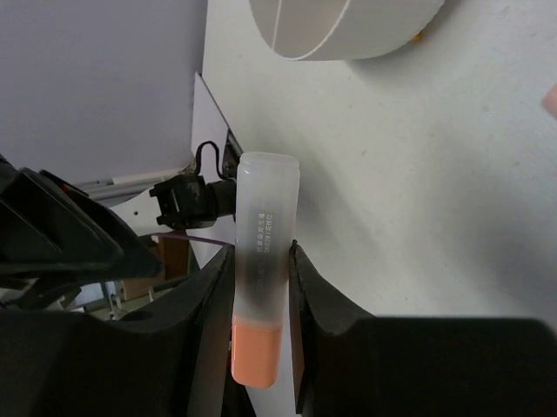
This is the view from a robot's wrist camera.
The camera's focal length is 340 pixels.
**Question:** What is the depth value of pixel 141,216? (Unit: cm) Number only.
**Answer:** 51.1

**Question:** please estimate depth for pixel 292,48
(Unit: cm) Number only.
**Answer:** 24.6

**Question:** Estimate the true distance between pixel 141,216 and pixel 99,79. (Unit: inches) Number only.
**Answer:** 12.8

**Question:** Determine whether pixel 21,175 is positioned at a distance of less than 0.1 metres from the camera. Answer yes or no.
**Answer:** No.

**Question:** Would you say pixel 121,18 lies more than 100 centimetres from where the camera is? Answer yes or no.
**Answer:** No.

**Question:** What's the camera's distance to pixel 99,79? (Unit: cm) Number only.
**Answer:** 64.6

